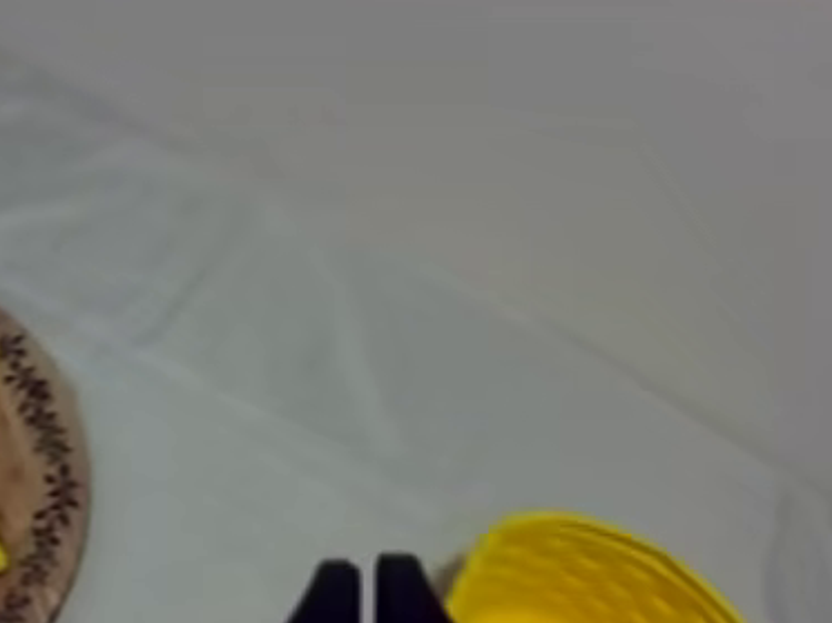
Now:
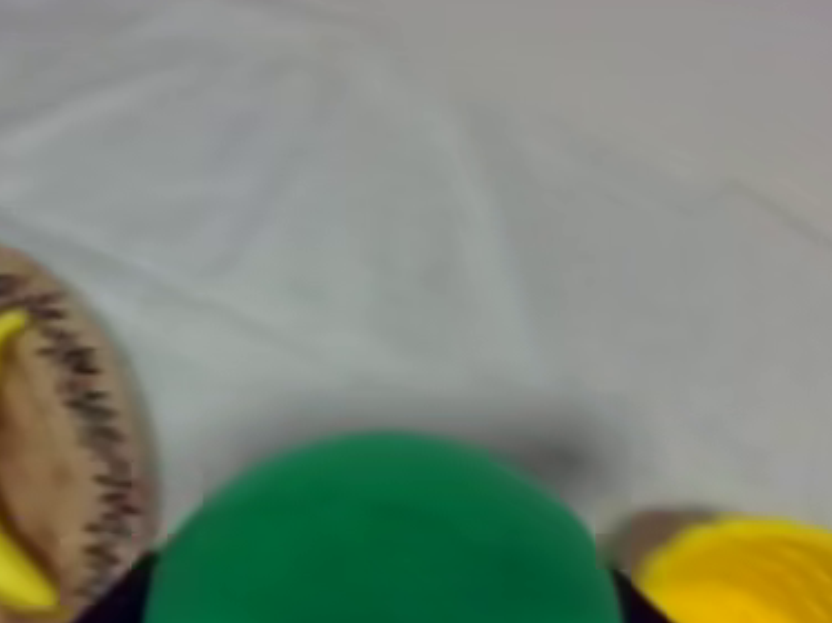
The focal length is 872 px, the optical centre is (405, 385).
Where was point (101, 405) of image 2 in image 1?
[53, 423]
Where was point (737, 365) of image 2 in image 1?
[551, 455]
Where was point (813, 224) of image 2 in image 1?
[617, 361]
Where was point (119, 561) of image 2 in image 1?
[59, 542]
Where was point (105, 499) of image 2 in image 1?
[52, 493]
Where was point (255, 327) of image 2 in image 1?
[180, 386]
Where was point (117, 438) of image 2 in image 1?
[64, 449]
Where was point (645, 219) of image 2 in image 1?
[484, 346]
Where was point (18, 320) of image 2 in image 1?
out of view
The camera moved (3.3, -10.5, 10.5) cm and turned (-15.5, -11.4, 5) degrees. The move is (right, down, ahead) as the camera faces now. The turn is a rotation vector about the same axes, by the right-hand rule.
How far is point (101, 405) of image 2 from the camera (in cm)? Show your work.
Match in image 1: (53, 423)
Lens distortion: too large to triangulate
Estimated depth ≈ 38.6 cm
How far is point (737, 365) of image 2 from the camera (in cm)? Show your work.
Match in image 1: (551, 455)
Lens distortion: too large to triangulate
Estimated depth ≈ 41.7 cm
